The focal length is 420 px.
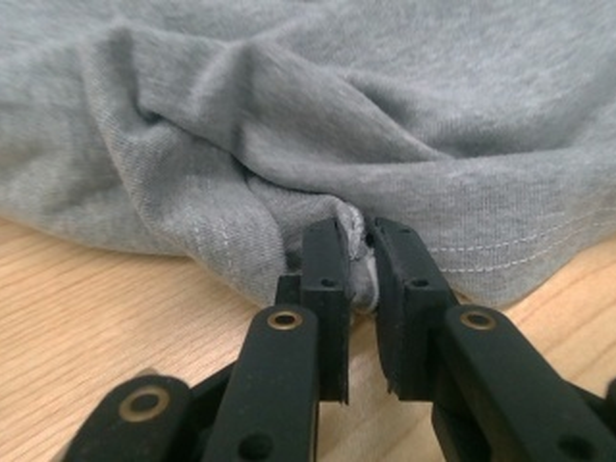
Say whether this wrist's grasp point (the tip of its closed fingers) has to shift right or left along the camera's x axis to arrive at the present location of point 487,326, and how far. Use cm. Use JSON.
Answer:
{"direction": "right", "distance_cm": 1.9}

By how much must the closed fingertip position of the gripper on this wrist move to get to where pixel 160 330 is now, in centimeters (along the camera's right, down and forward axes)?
(-5.2, 2.0, 0.2)

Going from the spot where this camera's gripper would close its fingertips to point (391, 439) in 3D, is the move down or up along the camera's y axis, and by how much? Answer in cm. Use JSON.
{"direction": "down", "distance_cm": 4.4}

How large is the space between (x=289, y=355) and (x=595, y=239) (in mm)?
100

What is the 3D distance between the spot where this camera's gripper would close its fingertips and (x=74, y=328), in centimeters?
7.9

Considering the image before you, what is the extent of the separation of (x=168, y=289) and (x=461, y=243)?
0.08 m

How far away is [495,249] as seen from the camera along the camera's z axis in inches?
3.61

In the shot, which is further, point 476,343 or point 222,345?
point 222,345

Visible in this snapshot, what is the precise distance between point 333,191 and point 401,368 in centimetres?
4.2

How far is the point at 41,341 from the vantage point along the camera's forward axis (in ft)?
0.38

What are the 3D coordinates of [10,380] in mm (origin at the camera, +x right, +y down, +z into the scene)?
(-78, 39, 110)

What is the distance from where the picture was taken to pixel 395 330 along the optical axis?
7.9 cm

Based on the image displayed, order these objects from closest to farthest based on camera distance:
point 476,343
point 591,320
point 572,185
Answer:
point 476,343
point 572,185
point 591,320

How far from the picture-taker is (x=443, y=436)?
72 millimetres

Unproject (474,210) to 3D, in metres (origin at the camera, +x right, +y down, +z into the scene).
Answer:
(0.037, -0.004, 0.092)

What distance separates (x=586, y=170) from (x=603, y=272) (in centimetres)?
4.4

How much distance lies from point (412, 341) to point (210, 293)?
2.51 inches

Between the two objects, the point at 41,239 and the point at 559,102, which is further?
the point at 41,239

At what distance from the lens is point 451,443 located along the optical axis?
0.07m

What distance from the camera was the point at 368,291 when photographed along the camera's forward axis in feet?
0.30

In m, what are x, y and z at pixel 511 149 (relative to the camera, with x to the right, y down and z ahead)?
(0.050, -0.020, 0.101)

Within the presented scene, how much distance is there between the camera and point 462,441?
2.60 inches

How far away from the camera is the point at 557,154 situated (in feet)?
0.32

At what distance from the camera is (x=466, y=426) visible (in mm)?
68

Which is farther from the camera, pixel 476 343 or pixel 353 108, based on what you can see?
pixel 353 108

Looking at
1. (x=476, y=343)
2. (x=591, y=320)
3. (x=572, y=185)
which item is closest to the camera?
(x=476, y=343)

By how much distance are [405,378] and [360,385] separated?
0.03m
